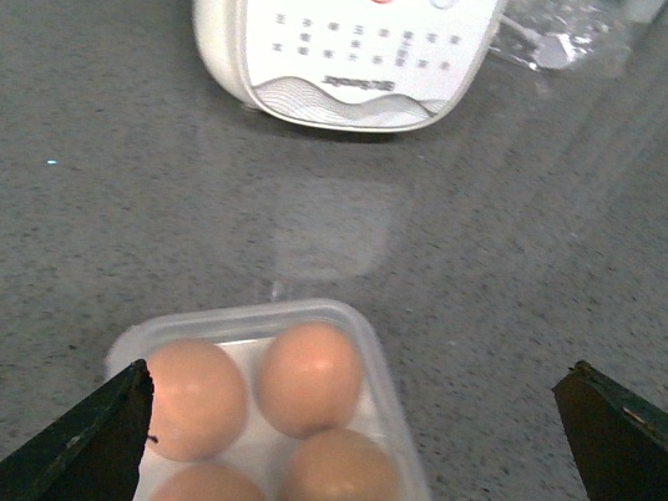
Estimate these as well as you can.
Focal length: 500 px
[request] Estimate depth: the spot at pixel (438,241). (in mm) No need to be exact. Leave out the unit.
[reply] 323
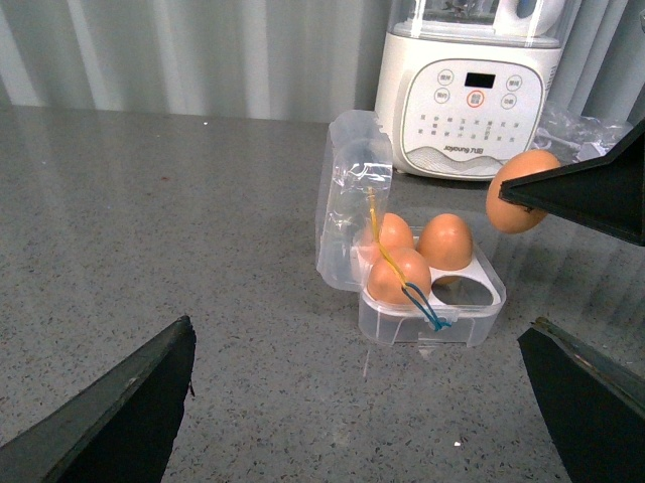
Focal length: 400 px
[request] Estimate depth: the spot at pixel (512,205). (in mm) No need to be exact. Leave out the unit.
[reply] 252
